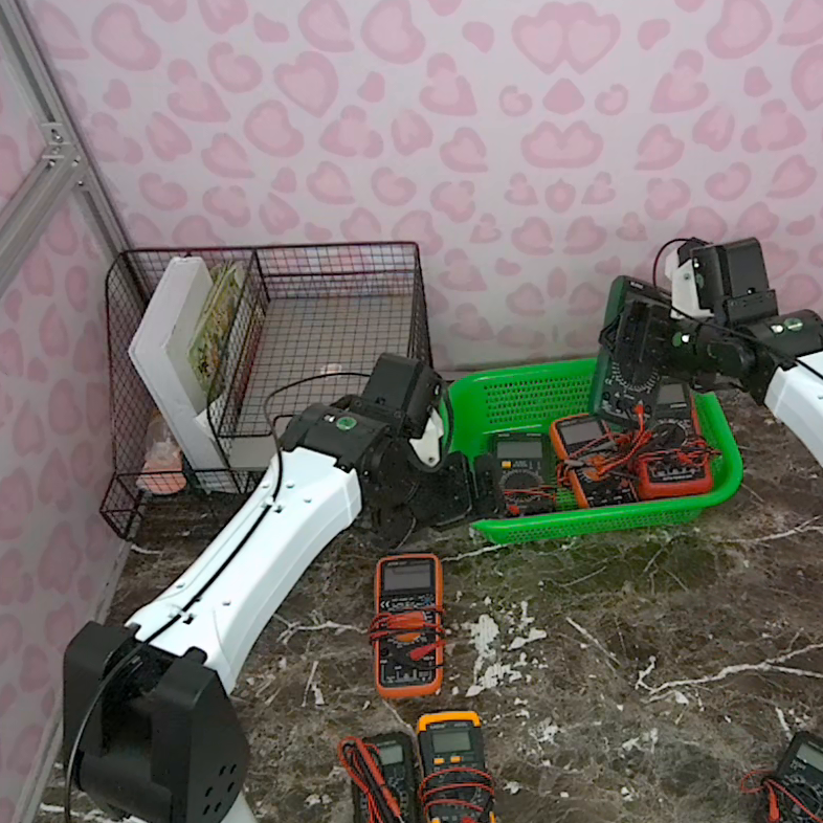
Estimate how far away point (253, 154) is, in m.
0.99
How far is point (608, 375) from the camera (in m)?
0.90
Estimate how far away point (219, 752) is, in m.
0.47
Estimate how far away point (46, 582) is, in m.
0.95
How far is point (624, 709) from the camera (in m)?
0.90
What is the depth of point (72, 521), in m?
1.00
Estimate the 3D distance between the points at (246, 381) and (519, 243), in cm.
41.4
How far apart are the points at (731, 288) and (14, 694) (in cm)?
88.7
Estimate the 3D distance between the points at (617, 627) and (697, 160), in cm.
59.9
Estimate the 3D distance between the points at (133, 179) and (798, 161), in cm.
85.4
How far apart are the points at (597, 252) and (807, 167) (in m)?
0.29
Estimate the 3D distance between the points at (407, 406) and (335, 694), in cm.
41.4
